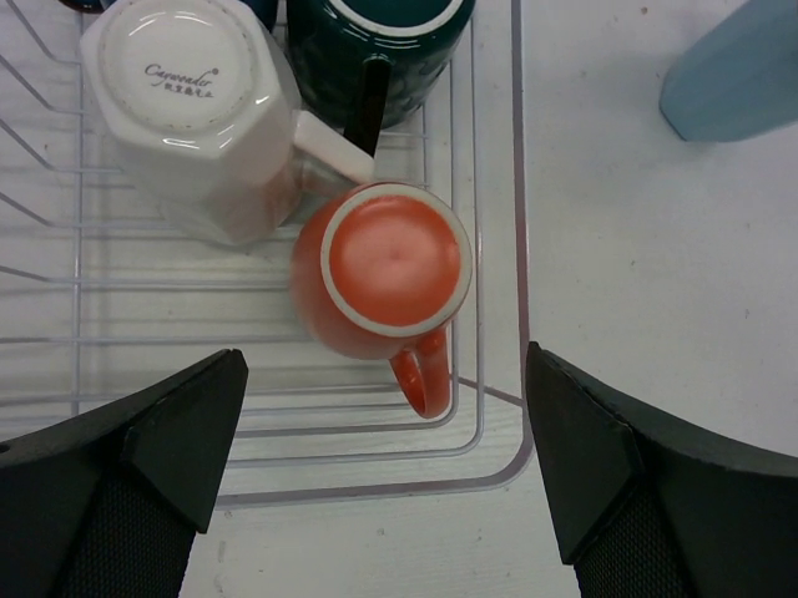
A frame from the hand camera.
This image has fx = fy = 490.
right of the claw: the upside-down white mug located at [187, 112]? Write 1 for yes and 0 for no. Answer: 0
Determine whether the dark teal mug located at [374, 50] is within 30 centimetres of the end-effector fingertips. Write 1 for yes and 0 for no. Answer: 1
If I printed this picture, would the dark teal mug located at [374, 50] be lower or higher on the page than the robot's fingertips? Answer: Higher.
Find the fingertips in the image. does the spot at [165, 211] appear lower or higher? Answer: Higher.
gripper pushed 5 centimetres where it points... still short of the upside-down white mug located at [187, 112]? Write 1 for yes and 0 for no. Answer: 1
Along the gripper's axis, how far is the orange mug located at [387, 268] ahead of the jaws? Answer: 4.5 centimetres.
